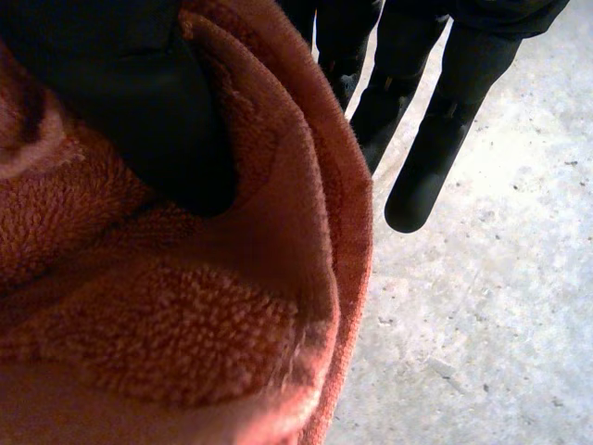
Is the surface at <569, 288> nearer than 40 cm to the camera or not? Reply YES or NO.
NO
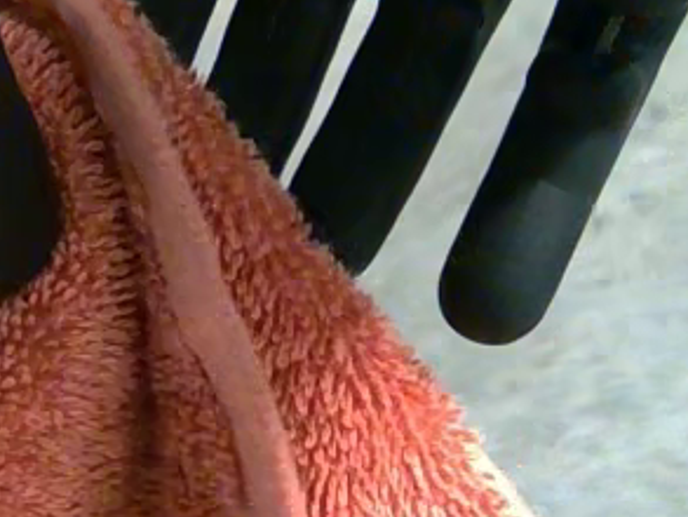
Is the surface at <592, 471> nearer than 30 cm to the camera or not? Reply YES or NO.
NO
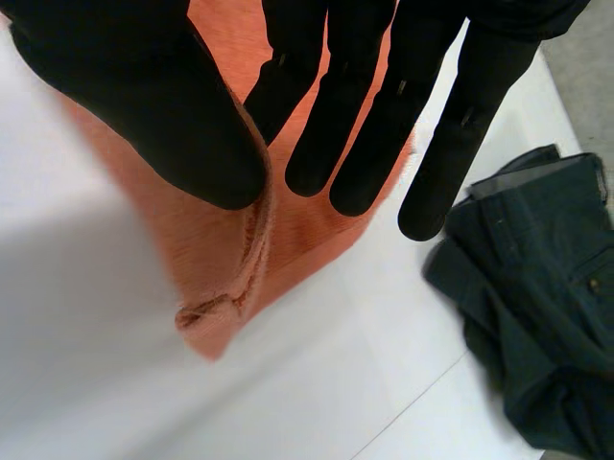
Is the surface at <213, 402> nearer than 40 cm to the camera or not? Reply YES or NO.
YES
